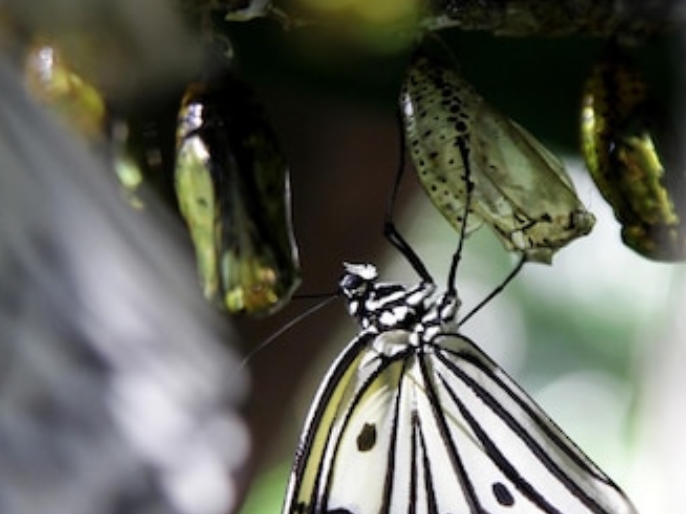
**Quick question, how long is the translucent pupa shell at 236,198 in meters? Roughly is fine.**
Around 0.03 meters

**I'd like the distance from the camera to the translucent pupa shell at 236,198. (Unit: meters) Roughly is fine.**
Around 0.24 meters

**Verify: width of the translucent pupa shell at 236,198 > 0.03 meters? Write 1 for yes and 0 for no.**
0

